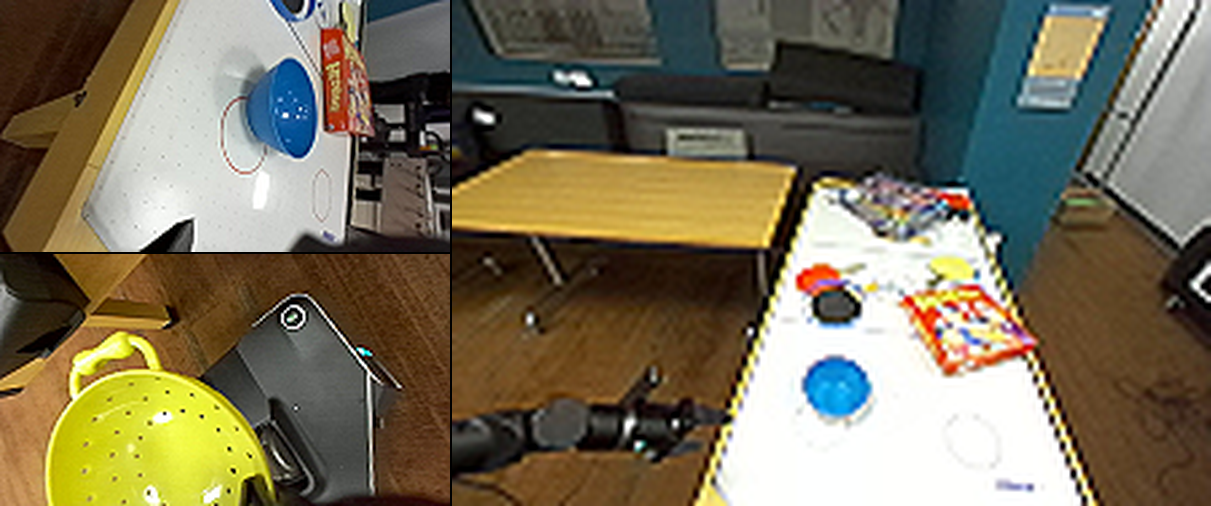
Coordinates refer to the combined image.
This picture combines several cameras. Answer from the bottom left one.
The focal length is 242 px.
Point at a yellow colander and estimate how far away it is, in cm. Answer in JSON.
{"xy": [154, 448], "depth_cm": 16.4}
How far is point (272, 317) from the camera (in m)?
0.596
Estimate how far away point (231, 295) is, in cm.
95.6
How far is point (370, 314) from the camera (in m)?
0.721
